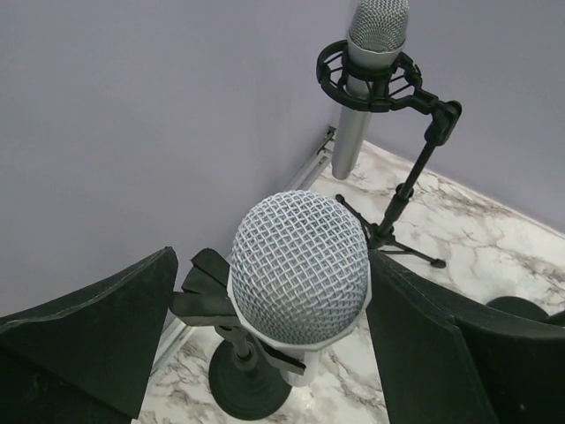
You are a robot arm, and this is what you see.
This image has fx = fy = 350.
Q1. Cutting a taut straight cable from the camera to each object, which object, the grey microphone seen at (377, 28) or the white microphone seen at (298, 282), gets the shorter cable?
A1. The white microphone

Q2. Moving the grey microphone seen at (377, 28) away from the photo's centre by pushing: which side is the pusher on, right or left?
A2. Left

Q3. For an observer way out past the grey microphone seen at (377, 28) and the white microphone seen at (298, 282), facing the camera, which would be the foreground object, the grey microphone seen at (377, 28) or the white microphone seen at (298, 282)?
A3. The grey microphone

